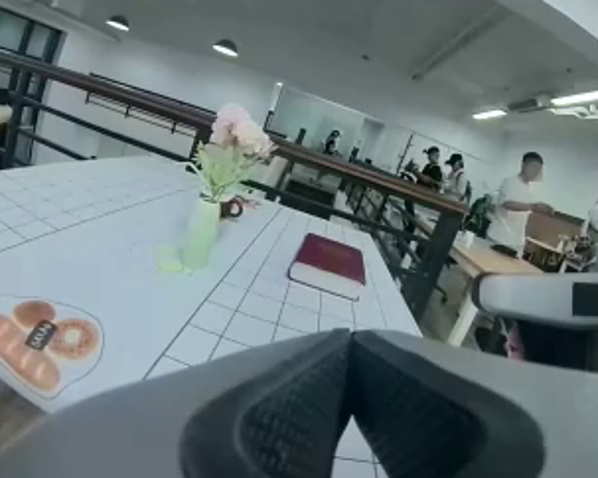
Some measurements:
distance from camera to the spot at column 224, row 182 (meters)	0.525
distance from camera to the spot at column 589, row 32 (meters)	0.891
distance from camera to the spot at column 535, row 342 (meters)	0.156
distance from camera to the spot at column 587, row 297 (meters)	0.120
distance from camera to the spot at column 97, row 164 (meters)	0.865
